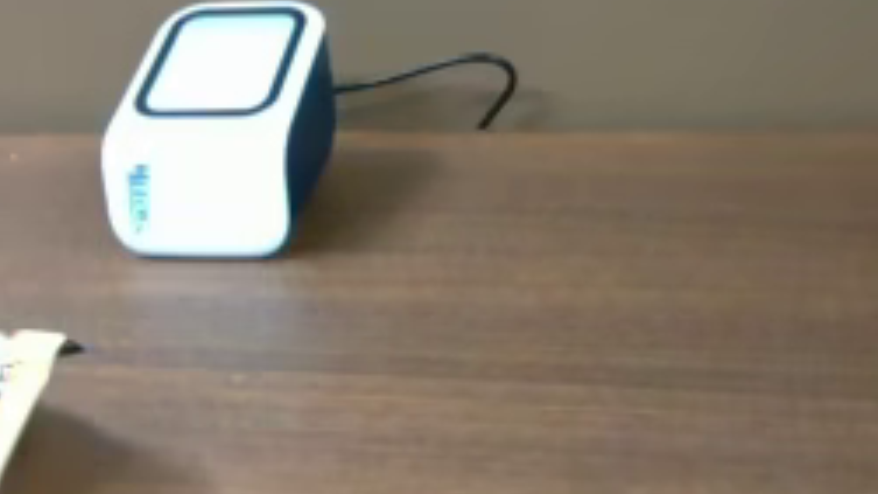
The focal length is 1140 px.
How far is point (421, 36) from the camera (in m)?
0.639
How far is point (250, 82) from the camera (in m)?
0.537
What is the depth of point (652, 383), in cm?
42.2
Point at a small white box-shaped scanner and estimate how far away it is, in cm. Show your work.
Pixel: (218, 131)
Edge pixels: (110, 129), (334, 129)
Size in pixels = 334 - 110 = 224 px
True size ≈ 10.4 cm
Distance = focal length · true size / size in pixels = 1140 · 10.4 / 224 = 52.9 cm
